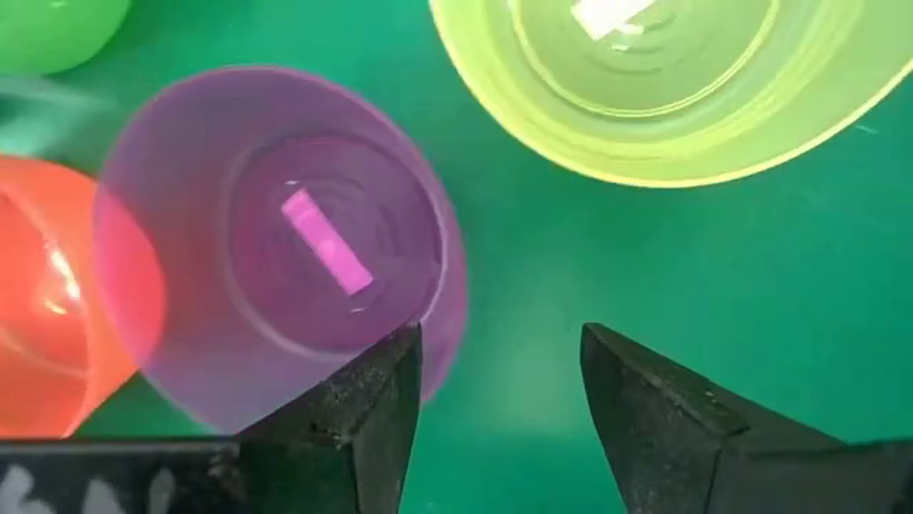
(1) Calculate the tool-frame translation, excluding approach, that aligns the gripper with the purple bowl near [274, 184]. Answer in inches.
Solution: left by 3.4 in; up by 0.9 in
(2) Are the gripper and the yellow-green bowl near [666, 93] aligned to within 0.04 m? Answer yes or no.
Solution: no
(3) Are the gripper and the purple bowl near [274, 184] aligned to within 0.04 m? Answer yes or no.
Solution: no
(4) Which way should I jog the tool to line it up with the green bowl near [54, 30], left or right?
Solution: left
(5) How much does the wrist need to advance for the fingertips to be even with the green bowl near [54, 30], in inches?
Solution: 3.0 in
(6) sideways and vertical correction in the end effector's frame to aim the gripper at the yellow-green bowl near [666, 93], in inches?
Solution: right by 2.2 in; up by 2.2 in
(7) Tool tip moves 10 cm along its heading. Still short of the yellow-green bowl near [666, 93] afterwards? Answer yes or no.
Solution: no
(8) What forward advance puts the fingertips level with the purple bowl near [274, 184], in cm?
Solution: 8.9 cm
